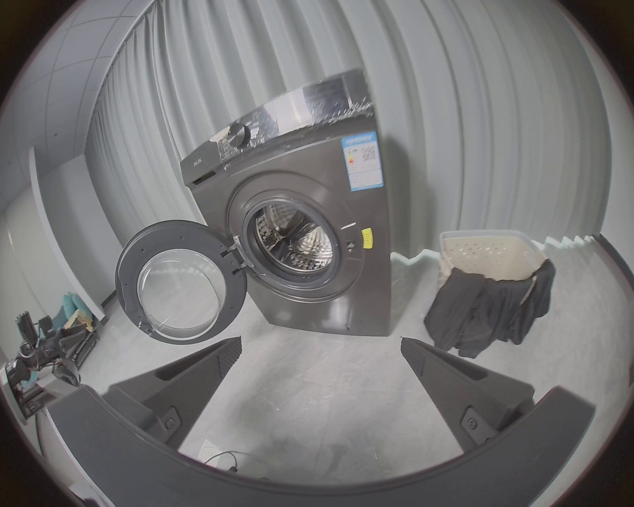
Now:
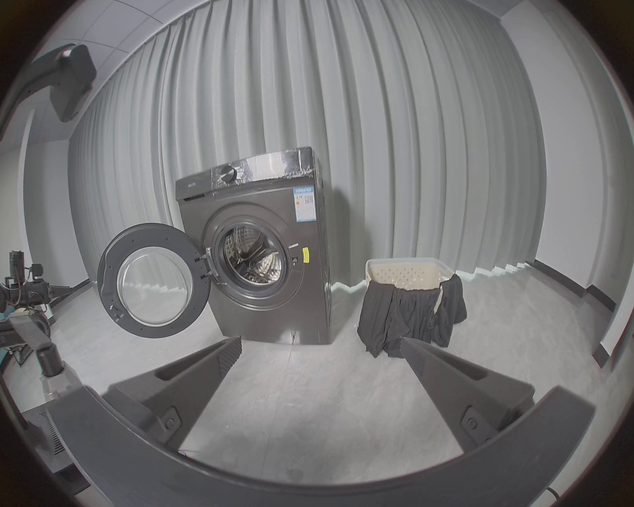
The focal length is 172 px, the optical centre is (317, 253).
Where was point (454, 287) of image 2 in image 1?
[548, 279]
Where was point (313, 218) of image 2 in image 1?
[378, 183]
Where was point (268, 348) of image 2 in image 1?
[319, 339]
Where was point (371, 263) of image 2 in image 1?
[446, 236]
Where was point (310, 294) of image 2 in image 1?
[372, 285]
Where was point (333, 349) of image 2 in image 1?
[393, 341]
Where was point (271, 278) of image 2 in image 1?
[318, 257]
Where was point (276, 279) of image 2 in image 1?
[325, 260]
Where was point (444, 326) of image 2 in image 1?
[527, 323]
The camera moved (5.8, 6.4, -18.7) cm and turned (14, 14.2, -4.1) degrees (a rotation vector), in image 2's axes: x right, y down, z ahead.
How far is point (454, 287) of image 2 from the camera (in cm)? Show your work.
Same point in image 1: (548, 279)
Lens distortion: too large to triangulate
Estimated depth ≈ 55.4 cm
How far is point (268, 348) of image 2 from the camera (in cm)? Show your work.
Same point in image 1: (319, 339)
Lens distortion: too large to triangulate
Estimated depth ≈ 78.9 cm
